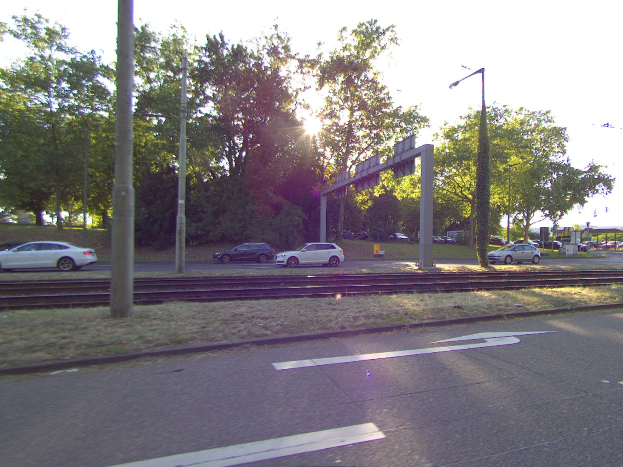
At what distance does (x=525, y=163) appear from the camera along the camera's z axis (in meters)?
43.0

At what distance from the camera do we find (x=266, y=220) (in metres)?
36.7

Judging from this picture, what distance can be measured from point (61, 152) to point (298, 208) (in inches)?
755

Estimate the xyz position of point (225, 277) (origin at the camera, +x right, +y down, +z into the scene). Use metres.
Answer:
(-2.69, 1.34, 12.26)

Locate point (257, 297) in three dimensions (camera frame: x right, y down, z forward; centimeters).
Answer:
(-103, 118, 737)

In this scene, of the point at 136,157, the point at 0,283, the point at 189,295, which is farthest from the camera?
the point at 136,157

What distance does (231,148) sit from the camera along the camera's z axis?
35.9 meters

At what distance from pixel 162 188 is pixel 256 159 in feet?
29.5

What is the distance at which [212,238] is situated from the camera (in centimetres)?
3497

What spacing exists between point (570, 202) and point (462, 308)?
50.6 m

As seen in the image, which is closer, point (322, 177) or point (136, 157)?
point (322, 177)

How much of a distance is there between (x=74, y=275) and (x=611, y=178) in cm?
6277

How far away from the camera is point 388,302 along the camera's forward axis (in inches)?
275

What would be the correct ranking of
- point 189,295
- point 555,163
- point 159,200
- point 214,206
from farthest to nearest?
point 555,163 > point 214,206 > point 159,200 > point 189,295

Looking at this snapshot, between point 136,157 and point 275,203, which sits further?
point 136,157

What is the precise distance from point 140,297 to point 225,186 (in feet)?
93.9

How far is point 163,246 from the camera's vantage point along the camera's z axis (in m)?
32.8

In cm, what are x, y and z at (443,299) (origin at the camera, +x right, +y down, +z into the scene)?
(261, 127, 744)

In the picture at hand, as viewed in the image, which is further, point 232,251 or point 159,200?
point 159,200

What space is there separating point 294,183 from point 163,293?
105 feet

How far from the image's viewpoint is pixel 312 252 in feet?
74.6

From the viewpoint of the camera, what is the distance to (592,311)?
287 inches

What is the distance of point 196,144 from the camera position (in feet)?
107
